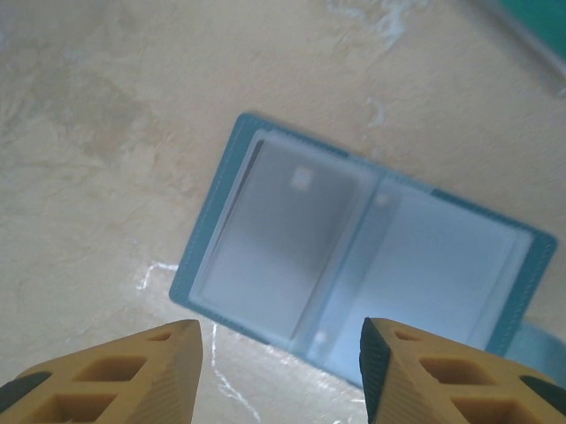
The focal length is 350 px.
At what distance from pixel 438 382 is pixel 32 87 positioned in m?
0.242

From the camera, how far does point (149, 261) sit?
0.189m

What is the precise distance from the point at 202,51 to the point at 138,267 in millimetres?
121

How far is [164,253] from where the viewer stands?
0.188 meters

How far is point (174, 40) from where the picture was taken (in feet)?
0.610

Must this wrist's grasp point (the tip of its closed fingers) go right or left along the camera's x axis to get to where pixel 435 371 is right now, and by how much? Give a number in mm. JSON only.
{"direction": "right", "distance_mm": 32}

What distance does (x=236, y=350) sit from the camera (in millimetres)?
182

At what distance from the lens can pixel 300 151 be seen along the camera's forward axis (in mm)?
175

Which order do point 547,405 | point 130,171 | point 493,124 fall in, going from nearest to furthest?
point 547,405
point 493,124
point 130,171

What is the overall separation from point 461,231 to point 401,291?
4.0 cm

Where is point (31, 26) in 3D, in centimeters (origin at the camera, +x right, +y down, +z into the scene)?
(-14.3, -10.5, 19.8)

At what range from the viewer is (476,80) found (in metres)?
0.164

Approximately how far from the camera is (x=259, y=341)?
180mm

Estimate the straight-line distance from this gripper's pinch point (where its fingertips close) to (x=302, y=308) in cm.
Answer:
8.4

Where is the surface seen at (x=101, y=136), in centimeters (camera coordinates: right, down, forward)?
(-10.0, -4.1, 19.3)

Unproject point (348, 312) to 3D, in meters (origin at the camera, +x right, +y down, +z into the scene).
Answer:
(0.034, 0.051, 0.172)

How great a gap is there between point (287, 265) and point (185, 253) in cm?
5.5

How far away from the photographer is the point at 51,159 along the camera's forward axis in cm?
19.7

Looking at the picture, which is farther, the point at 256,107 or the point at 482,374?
the point at 256,107

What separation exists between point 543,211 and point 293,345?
13.6 cm

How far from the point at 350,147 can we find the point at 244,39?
7.9 cm

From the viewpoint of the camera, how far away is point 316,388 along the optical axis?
176 mm

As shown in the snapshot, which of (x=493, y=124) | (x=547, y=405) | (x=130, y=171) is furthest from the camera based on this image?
(x=130, y=171)

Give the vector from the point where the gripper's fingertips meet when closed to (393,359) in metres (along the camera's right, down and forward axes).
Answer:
(0.023, -0.003, -0.022)

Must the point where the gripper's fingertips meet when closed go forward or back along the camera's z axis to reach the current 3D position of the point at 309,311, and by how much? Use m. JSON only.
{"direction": "forward", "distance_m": 0.082}

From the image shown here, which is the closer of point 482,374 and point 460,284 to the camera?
point 482,374
